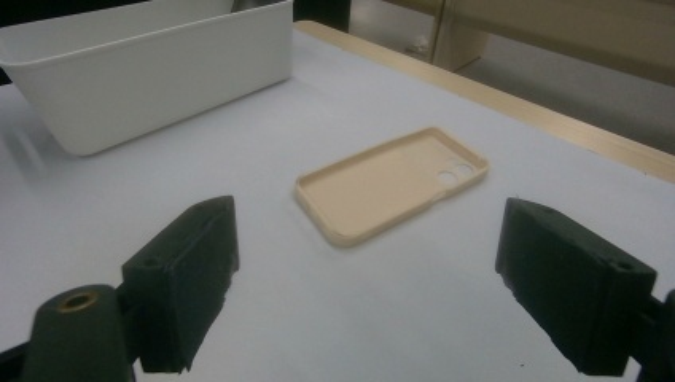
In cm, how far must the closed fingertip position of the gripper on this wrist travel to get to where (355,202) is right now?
17.5

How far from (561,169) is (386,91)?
0.690 ft

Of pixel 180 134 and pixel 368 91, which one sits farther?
pixel 368 91

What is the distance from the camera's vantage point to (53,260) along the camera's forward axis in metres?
0.243

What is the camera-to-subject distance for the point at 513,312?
0.221 meters

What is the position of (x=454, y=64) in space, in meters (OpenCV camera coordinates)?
(0.681, -0.733, 2.001)

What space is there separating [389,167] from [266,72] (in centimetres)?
19.9

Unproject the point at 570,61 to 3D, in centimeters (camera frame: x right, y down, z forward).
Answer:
(148.4, -82.3, 218.0)

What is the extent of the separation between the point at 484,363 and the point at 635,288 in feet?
0.530

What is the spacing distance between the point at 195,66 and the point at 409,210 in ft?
0.835

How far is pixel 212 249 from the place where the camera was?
8.0 centimetres

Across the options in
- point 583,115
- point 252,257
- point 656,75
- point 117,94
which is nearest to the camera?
point 252,257

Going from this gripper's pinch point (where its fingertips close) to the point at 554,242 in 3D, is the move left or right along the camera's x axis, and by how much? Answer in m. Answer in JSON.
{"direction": "right", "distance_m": 0.039}

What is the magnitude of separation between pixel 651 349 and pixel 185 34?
0.372 m

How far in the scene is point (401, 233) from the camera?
10.49 inches

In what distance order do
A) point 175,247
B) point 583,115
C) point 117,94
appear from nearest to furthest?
1. point 175,247
2. point 117,94
3. point 583,115

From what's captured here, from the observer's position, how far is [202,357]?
0.650 feet

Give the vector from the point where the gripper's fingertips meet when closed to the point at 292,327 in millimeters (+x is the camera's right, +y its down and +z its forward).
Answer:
(-36, 77, 100)

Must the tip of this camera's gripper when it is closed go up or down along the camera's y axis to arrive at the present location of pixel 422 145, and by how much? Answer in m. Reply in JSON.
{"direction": "up", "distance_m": 0.052}

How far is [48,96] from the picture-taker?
28.2 centimetres

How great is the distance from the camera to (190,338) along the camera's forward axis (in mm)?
70

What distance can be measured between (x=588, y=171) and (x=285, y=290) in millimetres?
302

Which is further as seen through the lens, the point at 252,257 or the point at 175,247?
the point at 252,257

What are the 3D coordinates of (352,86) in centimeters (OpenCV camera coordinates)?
(2.0, -13.1, 43.6)

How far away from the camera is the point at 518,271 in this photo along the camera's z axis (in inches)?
3.48

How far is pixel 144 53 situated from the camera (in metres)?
0.307

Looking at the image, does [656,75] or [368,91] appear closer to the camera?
[368,91]
